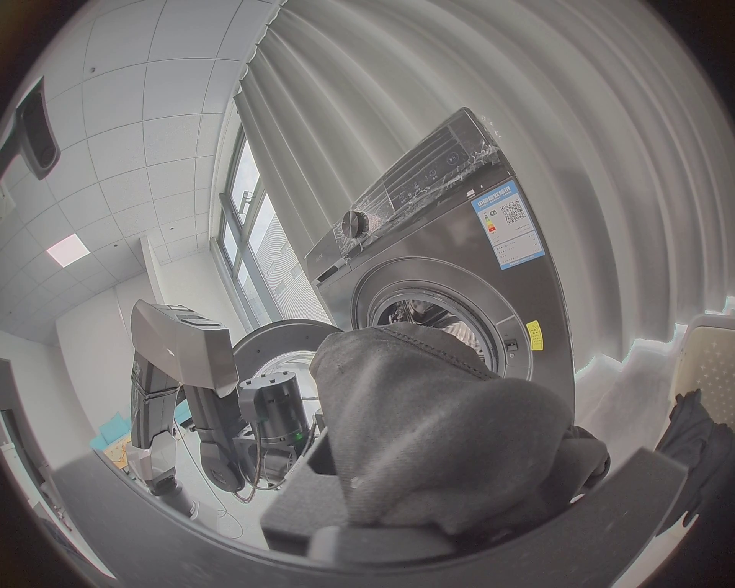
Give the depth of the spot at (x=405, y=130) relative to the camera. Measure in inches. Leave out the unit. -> 26.0
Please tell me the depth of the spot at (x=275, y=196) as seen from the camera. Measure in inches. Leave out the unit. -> 48.3
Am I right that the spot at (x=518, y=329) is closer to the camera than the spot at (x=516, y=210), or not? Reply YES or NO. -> NO
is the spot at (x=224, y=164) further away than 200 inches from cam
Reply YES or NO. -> NO
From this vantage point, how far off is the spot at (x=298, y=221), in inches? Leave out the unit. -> 46.5
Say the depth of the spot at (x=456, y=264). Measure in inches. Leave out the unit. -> 12.1
